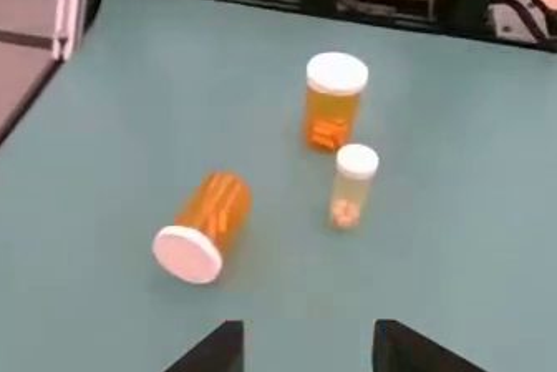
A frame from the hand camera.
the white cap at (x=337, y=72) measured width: 4.5 centimetres
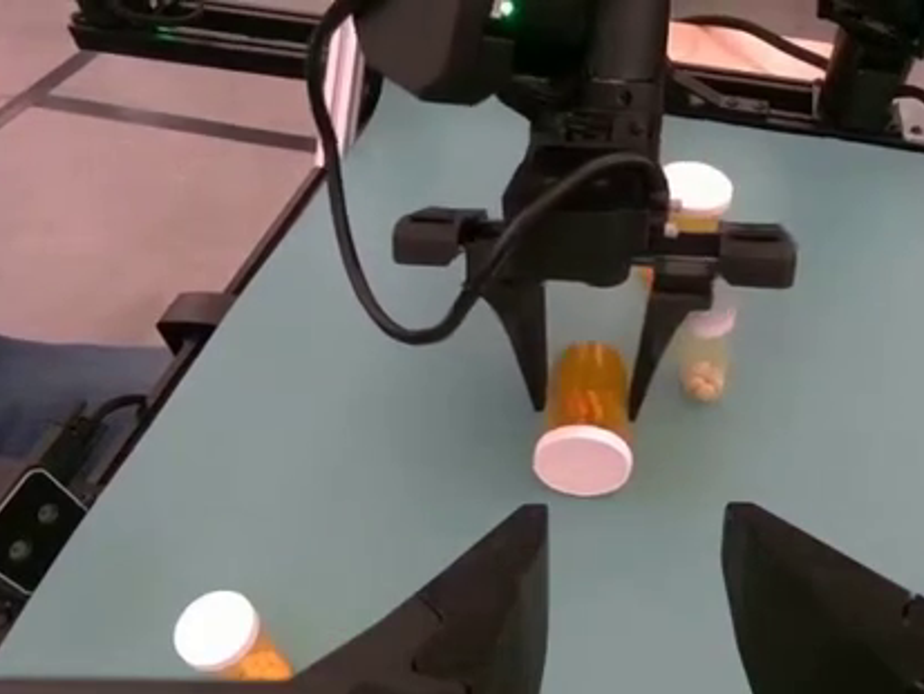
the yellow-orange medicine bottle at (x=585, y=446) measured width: 3.7 centimetres
